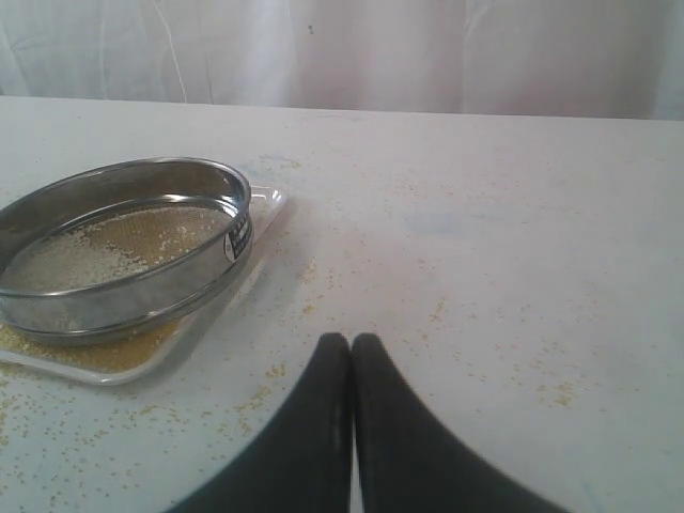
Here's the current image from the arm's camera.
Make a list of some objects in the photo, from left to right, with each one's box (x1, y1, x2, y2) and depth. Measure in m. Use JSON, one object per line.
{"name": "clear plastic tray", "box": [0, 186, 287, 386], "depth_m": 0.516}
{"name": "round metal sieve", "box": [0, 158, 253, 345], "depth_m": 0.438}

